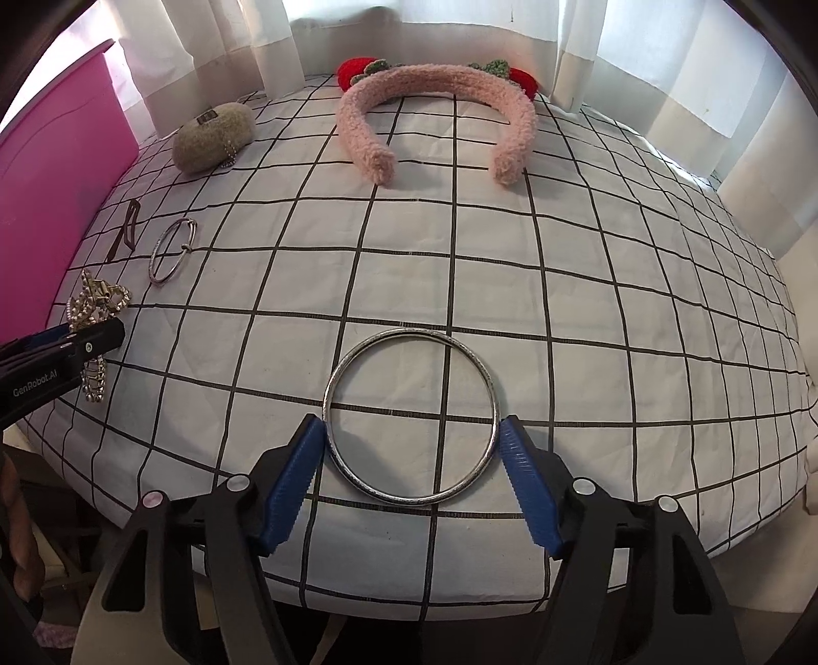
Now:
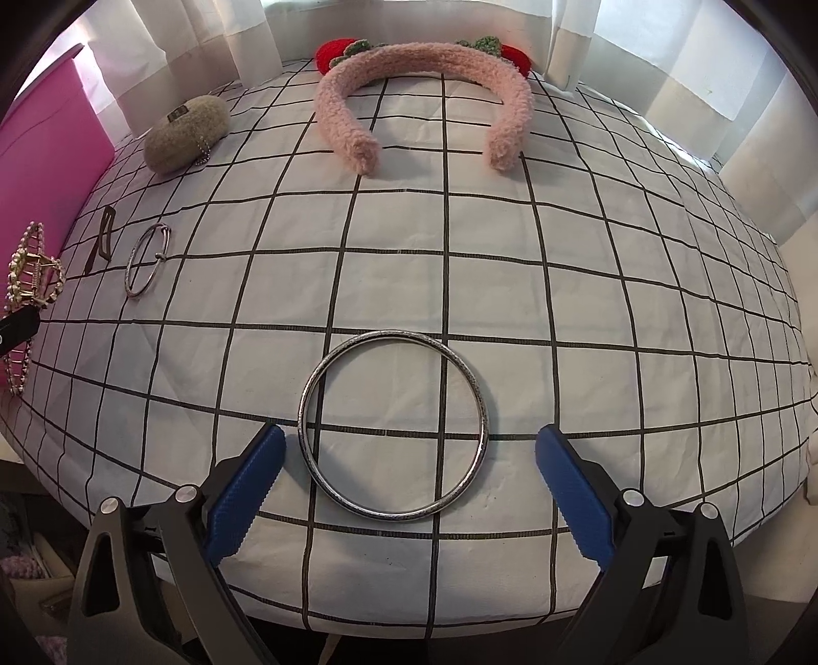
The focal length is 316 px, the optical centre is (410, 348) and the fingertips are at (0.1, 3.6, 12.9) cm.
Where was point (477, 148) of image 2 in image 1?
[483, 164]
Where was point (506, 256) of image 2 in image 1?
[508, 260]
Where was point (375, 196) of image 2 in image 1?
[390, 204]
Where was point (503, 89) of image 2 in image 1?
[510, 110]
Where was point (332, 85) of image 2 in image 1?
[353, 101]
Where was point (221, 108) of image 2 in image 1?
[248, 116]
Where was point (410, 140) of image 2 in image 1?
[423, 155]
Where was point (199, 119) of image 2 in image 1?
[227, 125]
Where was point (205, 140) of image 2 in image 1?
[232, 144]
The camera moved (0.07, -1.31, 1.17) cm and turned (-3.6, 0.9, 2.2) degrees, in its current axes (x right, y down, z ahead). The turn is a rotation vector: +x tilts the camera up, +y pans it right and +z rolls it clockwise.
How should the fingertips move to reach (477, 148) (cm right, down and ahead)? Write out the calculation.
Same point in image 1: (483, 164)
Lens distortion: too large to triangulate
Depth by eye ≈ 15.8 cm
Right of the camera ≈ 4.0 cm
Down from the camera ≈ -11.9 cm
Offset = (right, down, depth) - fingertips = (4.0, -11.9, 15.8) - (0.1, 3.6, 12.9) = (3.9, -15.5, 2.9) cm
Between the fingers? no
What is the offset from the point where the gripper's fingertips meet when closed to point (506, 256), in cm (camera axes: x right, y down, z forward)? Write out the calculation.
Same point in image 1: (508, 260)
Lens distortion: small
With the camera's turn undone = (508, 260) rotated by (3.6, -0.9, -2.2) degrees = (501, 235)
Shift in y = 235 - 256 = -21 px
Pixels from centre = 235 - 348 = -113 px
Depth = (focal length × move down - pixels from centre × move ahead) / shift = (316 × (-1.31) - (-113) × 1.17) / (-21) = (-413.96 - (-132.21)) / (-21) = -281.75 / (-21) = 13.4 cm
Right of the camera ≈ 4.4 cm
Down from the camera ≈ -4.1 cm
Offset = (right, down, depth) - fingertips = (4.4, -4.1, 13.4) - (0.1, 3.6, 12.9) = (4.3, -7.7, 0.5) cm
Between the fingers? no
